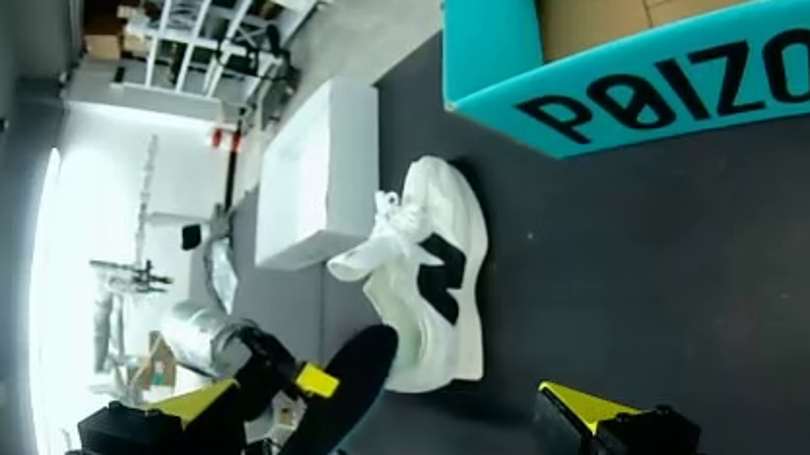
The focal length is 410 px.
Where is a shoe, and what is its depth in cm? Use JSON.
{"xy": [420, 257], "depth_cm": 45.6}
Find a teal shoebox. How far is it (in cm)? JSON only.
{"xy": [696, 49], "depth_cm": 17.1}
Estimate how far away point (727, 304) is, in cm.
24.6
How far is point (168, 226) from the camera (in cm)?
406.1
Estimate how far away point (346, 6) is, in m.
2.833
